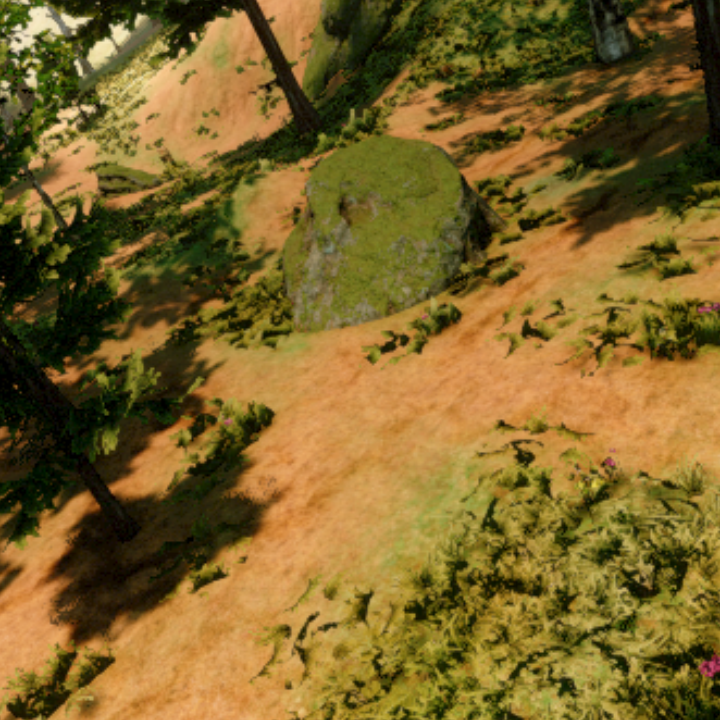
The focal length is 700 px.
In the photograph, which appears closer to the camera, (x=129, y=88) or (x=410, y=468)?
(x=410, y=468)

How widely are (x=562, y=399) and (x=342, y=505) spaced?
1754 millimetres

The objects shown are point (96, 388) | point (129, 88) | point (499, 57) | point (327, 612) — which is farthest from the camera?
point (129, 88)

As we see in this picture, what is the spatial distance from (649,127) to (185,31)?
13622mm

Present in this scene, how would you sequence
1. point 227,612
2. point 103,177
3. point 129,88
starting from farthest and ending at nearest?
point 129,88
point 103,177
point 227,612

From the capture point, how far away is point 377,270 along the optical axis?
304 inches

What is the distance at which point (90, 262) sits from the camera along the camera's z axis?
788 cm

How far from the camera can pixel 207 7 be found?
18376 millimetres

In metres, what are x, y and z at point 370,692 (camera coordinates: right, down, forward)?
(0.06, 1.65, 3.52)

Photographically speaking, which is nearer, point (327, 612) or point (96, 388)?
point (327, 612)

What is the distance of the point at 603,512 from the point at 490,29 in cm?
1415

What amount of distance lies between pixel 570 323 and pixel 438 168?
3292 millimetres

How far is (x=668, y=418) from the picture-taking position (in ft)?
14.3

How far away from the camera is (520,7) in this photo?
15329mm

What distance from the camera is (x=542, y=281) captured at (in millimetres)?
6701

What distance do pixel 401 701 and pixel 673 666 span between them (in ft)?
4.18

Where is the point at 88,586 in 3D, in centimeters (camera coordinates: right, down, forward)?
(-205, 171, 541)

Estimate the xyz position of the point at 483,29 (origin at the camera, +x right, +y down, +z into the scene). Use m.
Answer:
(2.82, -7.48, 15.41)

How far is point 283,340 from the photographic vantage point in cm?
800

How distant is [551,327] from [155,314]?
21.3 ft

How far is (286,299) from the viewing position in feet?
28.5

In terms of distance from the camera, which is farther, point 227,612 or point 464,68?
point 464,68

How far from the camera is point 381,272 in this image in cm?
769
